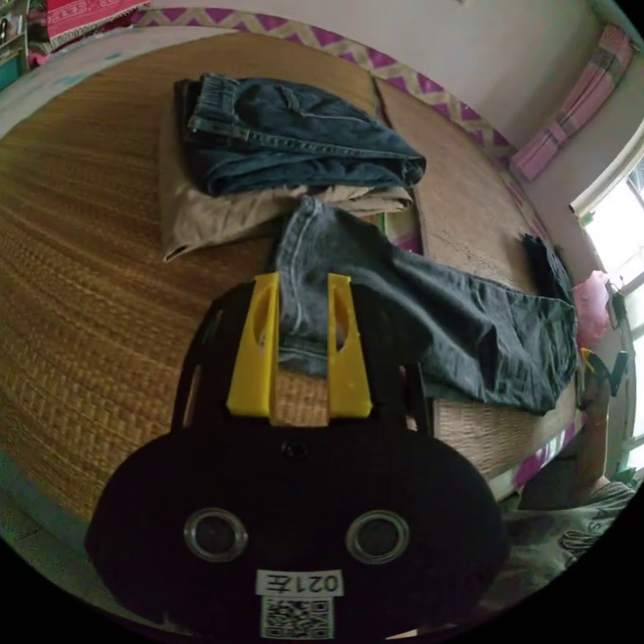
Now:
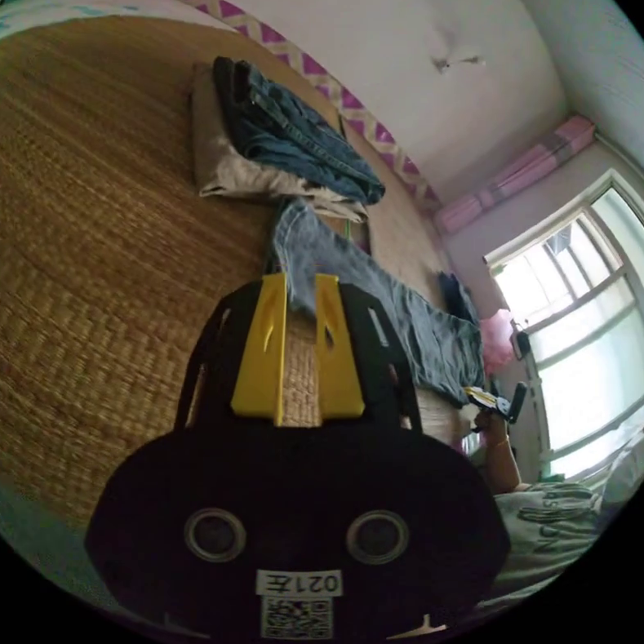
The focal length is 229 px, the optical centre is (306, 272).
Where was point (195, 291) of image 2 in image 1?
[173, 369]
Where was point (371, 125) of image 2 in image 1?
[412, 78]
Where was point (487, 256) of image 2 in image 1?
[574, 203]
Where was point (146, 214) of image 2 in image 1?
[123, 296]
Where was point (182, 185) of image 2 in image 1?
[156, 251]
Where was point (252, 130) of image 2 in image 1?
[211, 158]
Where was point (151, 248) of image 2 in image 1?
[130, 332]
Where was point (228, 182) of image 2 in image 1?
[190, 237]
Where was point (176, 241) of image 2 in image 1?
[152, 318]
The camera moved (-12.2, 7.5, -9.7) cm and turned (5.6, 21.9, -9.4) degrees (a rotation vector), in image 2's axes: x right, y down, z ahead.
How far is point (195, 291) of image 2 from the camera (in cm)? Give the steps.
Same point in image 1: (173, 369)
Lens distortion: too large to triangulate
Estimated depth ≈ 23.7 cm
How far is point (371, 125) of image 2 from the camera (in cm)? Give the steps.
Same point in image 1: (412, 78)
Lens distortion: too large to triangulate
Estimated depth ≈ 201.1 cm
